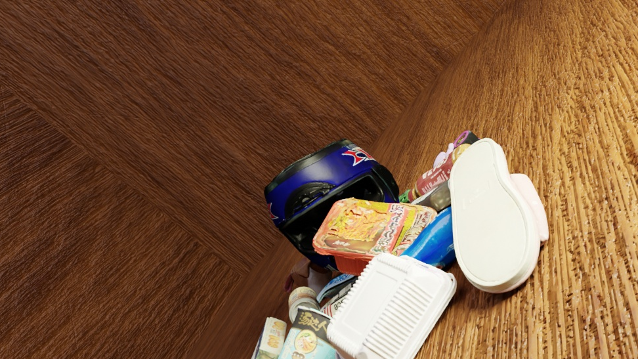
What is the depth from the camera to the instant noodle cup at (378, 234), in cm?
99.9
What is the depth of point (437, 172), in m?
1.12
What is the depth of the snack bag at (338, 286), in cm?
113.2
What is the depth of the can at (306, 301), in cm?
113.7
